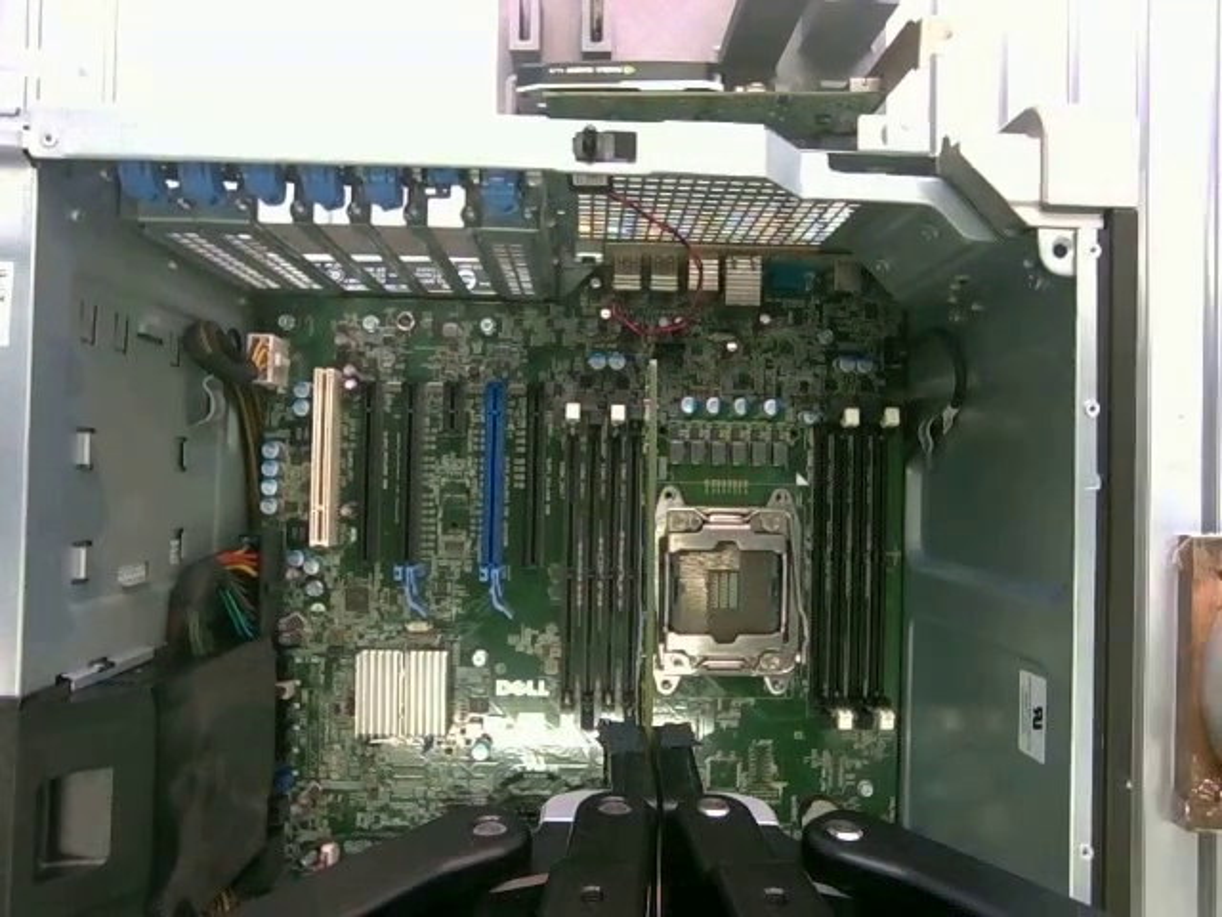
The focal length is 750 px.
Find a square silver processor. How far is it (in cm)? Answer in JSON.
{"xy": [732, 616], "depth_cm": 37.4}
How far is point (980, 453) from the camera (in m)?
0.309
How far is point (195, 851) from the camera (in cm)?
27.9
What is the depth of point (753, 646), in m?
0.373
